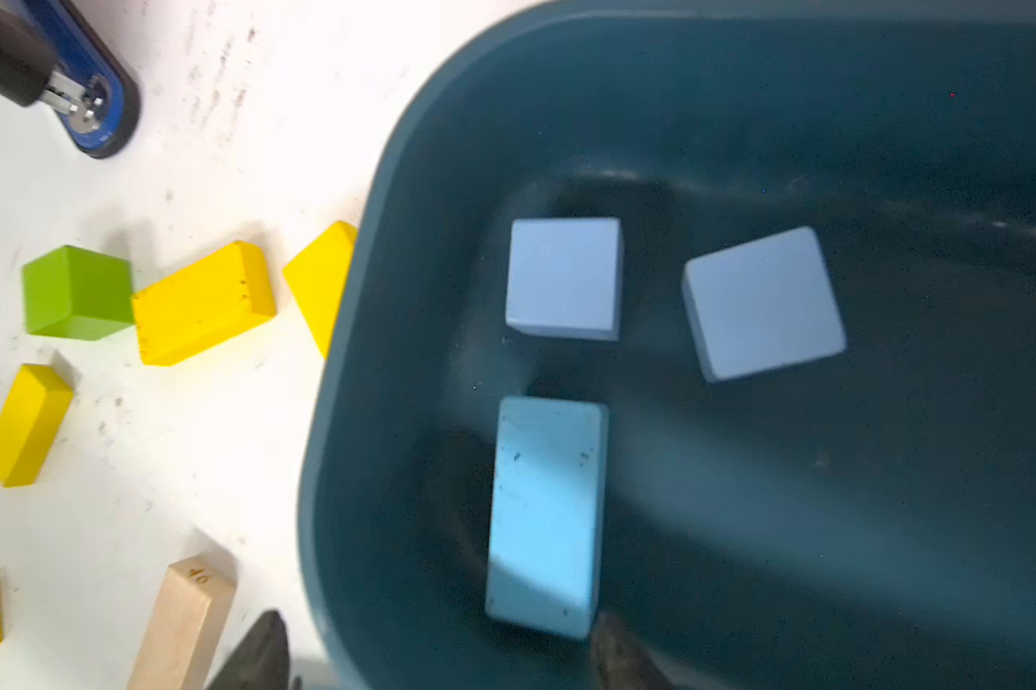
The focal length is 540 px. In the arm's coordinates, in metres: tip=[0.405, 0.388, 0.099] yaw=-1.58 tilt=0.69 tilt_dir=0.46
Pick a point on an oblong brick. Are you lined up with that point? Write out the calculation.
Oblong brick: pixel (548, 516)
Spot straight below the gripper: (522, 565)
Offset right in the picture ≈ 0.007 m
Offset up in the picture ≈ 0.012 m
Picture right, in the arm's axes = (cos(yaw), sin(yaw)) = (cos(-1.58), sin(-1.58)) = (-0.009, -1.000)
Picture up, in the arm's axes = (-sin(yaw), cos(yaw)) = (1.000, -0.009)
Move = offset right × picture right + offset up × picture up = 0.007 × (-0.009, -1.000) + 0.012 × (1.000, -0.009) = (0.012, -0.007) m
Goal = tip + move = (0.405, 0.388) + (0.012, -0.007) = (0.417, 0.381) m
Distance to move = √(0.012² + (-0.007)²) = 0.014 m
Lined up (within 0.02 m)? 0.014 < 0.02, so yes
